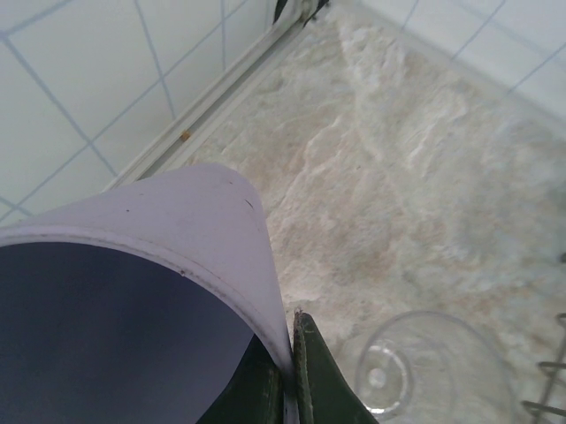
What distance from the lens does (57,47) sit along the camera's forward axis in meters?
0.205

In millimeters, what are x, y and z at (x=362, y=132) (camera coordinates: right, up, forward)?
(77, 77, 332)

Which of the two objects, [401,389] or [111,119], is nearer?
[401,389]

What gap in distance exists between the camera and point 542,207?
323 mm

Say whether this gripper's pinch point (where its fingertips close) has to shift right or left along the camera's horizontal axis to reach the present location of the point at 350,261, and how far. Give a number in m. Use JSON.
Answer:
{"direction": "right", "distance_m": 0.055}

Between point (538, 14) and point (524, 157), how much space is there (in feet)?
0.438

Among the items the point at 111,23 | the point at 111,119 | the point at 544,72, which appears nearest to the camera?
the point at 111,23

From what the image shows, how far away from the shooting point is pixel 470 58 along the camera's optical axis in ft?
1.271

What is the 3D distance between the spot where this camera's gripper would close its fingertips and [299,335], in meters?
0.018

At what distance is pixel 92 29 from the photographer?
0.714 feet

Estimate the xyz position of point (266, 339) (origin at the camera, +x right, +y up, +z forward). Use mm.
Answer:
(-3, -27, 74)

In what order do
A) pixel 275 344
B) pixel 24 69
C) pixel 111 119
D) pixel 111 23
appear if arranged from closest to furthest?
pixel 275 344
pixel 24 69
pixel 111 23
pixel 111 119

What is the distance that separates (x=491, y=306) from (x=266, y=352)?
0.279 m

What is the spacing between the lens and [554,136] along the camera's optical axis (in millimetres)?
354

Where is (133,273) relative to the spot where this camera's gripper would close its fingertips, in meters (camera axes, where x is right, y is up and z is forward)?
(-0.060, 0.009, 0.041)

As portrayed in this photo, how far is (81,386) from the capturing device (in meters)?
0.112

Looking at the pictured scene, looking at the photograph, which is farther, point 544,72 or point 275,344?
point 544,72

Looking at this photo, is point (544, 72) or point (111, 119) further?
point (544, 72)

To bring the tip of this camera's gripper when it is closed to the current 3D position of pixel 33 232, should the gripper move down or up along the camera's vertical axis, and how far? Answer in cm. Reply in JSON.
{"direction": "up", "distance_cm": 3.0}

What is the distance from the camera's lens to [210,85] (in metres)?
0.374

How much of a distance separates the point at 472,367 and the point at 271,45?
1.245 ft

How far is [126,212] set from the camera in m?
0.075

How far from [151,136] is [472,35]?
35.6 centimetres

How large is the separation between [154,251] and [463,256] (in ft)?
0.975

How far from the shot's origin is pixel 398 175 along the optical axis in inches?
12.59

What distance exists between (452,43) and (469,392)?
35.7 centimetres

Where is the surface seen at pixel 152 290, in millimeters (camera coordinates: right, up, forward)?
(-53, -31, 141)
